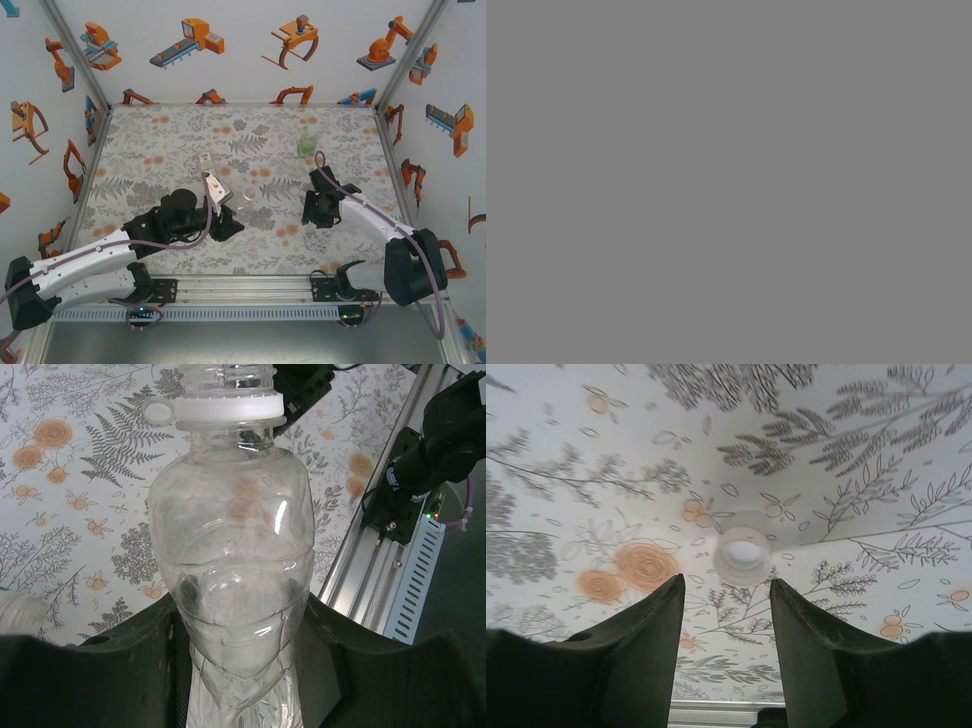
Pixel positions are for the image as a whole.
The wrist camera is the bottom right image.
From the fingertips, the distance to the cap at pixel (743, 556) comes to 24 mm.
